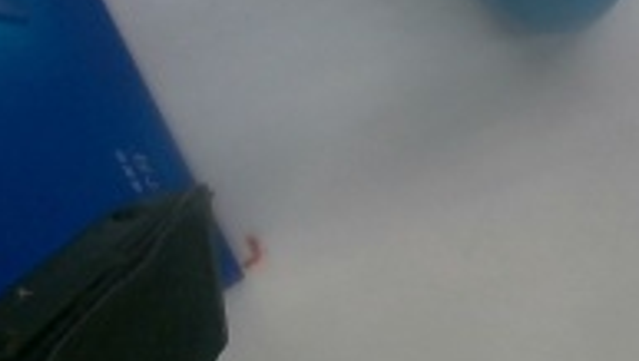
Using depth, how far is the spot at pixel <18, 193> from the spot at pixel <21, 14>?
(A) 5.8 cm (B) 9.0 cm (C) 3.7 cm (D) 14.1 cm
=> (A)
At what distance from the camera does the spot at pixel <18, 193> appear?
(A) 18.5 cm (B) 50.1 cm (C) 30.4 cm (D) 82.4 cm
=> (A)
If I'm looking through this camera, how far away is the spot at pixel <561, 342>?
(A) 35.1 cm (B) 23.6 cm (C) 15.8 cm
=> (B)
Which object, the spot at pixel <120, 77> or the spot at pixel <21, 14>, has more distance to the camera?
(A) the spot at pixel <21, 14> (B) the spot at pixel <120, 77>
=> (B)
